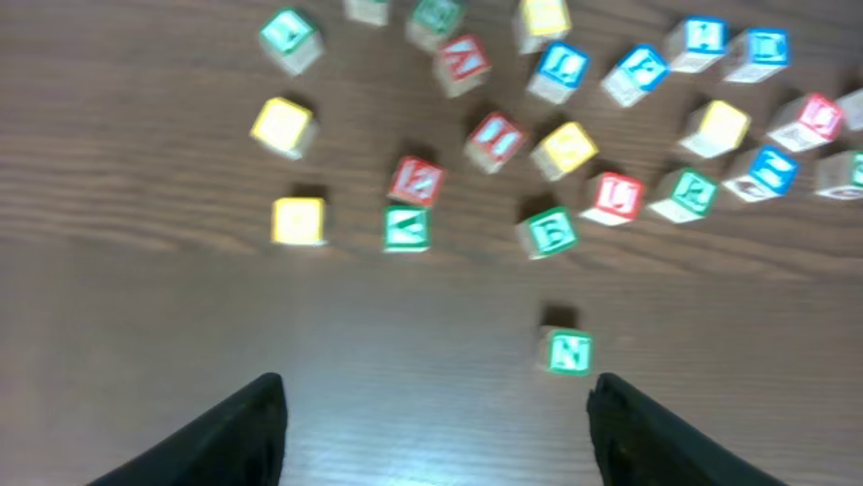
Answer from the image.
Would advancing the gripper 10 centimeters along its pointing direction leave the fingertips short of the point level with the red-framed cube located at 418,177? (Y/N)

Y.

Would the fingertips go beyond being level with the yellow-faced cube located at 298,211 if the gripper moved 9 centimeters the way it points? (Y/N)

N.

Relative to the line the gripper points along, is the red-framed cube located at 418,177 at most 1 centimeter off? (Y/N)

N.

